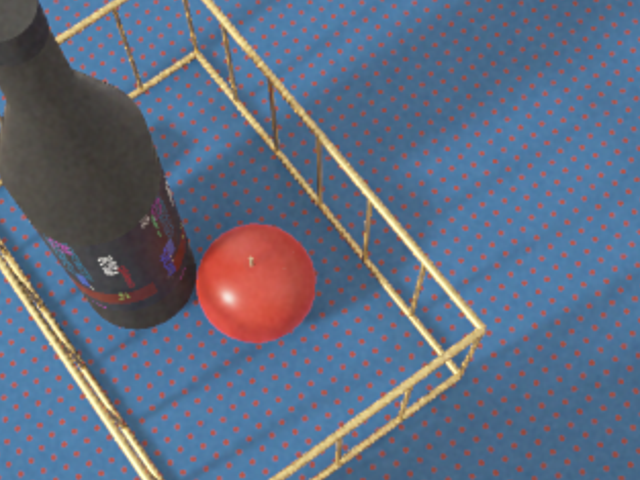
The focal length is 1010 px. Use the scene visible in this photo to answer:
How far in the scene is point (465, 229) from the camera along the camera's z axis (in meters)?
0.671

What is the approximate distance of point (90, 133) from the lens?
0.449m

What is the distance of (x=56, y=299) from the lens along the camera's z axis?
25.78 inches

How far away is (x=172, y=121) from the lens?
702 mm
